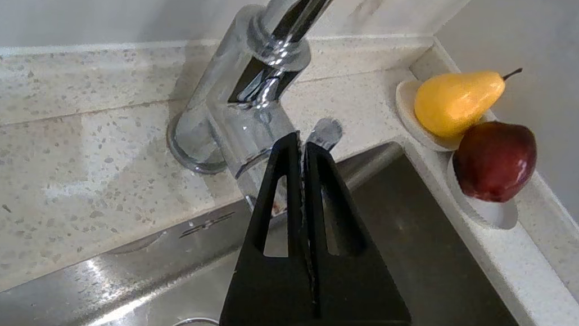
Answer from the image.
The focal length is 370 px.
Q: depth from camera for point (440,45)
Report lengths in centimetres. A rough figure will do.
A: 51
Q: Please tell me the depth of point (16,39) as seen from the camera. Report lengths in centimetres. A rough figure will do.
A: 16
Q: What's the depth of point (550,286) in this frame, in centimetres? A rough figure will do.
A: 43
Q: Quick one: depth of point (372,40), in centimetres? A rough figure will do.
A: 42
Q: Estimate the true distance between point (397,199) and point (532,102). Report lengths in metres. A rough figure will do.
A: 0.19
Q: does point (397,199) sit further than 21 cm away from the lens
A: Yes.
